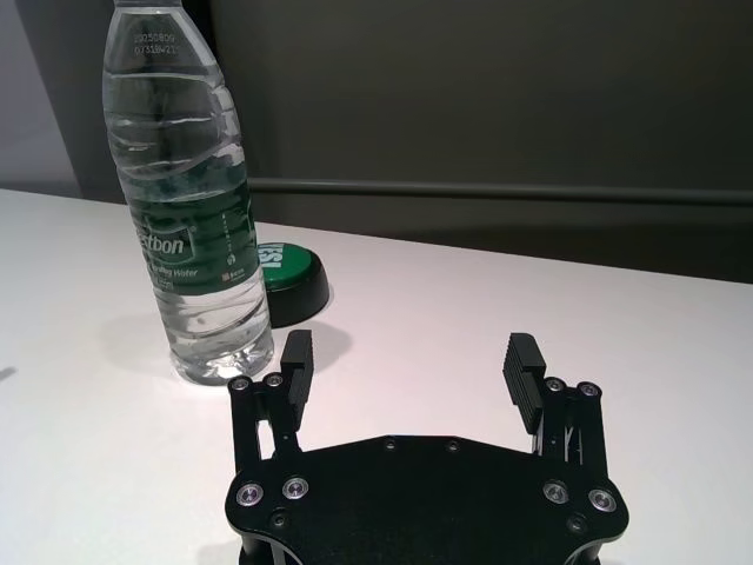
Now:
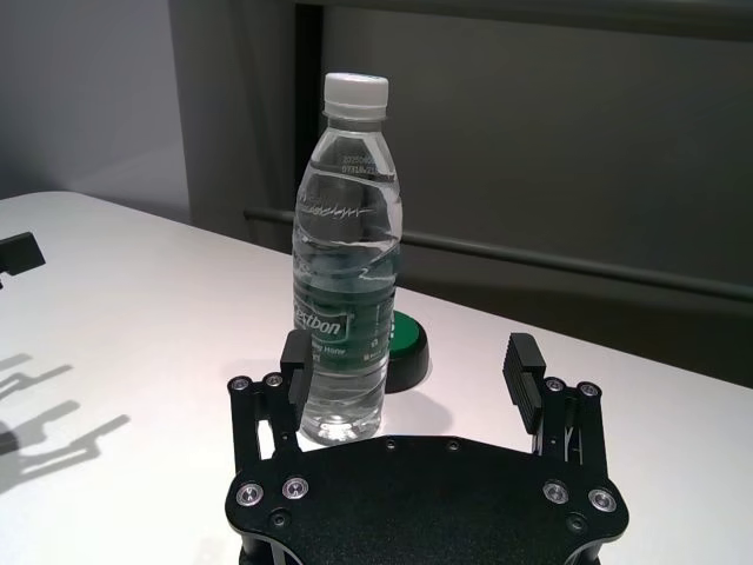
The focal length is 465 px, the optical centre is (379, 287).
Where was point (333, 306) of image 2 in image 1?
[169, 220]
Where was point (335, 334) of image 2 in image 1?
[181, 253]
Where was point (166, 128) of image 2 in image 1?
[28, 94]
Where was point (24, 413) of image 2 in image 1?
out of view
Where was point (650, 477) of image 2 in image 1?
[553, 364]
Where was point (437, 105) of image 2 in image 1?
[337, 47]
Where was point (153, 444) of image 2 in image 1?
[9, 413]
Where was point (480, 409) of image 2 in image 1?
[382, 328]
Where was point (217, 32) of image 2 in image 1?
out of view
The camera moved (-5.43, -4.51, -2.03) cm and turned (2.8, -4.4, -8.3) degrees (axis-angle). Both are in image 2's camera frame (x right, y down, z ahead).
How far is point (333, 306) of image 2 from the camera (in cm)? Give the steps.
Same point in image 1: (169, 220)
Lens distortion: small
Without the rotation = (169, 220) rotated by (-2.8, 4.4, 8.3) degrees = (222, 219)
Parallax in x = 222 - 333 = -111 px
Pixels from centre = 222 - 379 = -157 px
Depth = (focal length * move right - pixels from centre * move ahead) / parallax = (465 * (-5.43) - (-157) * (-2.03)) / (-111) = (-2524.95 - 318.71) / (-111) = -2843.66 / (-111) = 25.6 cm
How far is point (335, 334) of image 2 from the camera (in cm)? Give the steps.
Same point in image 1: (181, 253)
Lens distortion: small
Without the rotation = (181, 253) rotated by (-2.8, 4.4, 8.3) degrees = (228, 252)
Parallax in x = 228 - 335 = -107 px
Pixels from centre = 228 - 379 = -151 px
Depth = (focal length * move right - pixels from centre * move ahead) / parallax = (465 * (-5.43) - (-151) * (-2.03)) / (-107) = (-2524.95 - 306.53) / (-107) = -2831.48 / (-107) = 26.5 cm
